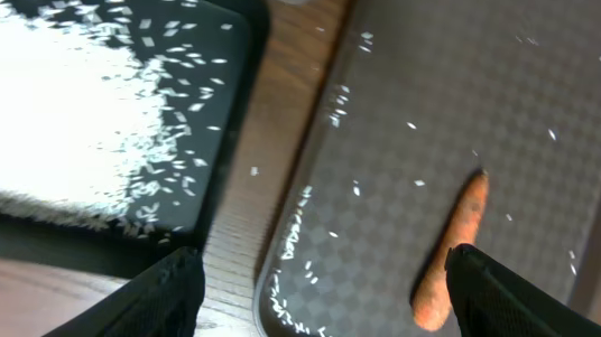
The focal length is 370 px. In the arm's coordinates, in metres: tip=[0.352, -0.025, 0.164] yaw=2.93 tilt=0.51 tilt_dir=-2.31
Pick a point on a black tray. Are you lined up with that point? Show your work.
Black tray: pixel (512, 25)
Where the gripper would land: (255, 178)
Offset right in the image: about 0.213 m
Offset up in the image: about 0.126 m
Image right, in the arm's axes = (cos(yaw), sin(yaw)) = (cos(2.93), sin(2.93)) = (-0.978, 0.210)
Image up, in the arm's axes = (-sin(yaw), cos(yaw)) = (-0.210, -0.978)
Move = offset right * image right + offset up * image up = 0.213 * (-0.978, 0.210) + 0.126 * (-0.210, -0.978) = (-0.235, -0.078) m
Target = tip + move = (0.352, -0.025) + (-0.235, -0.078) = (0.117, -0.103) m
Distance to move = sqrt((-0.235)^2 + (-0.078)^2) = 0.248 m
Lined up (within 0.02 m)? 0.248 >= 0.02, so no
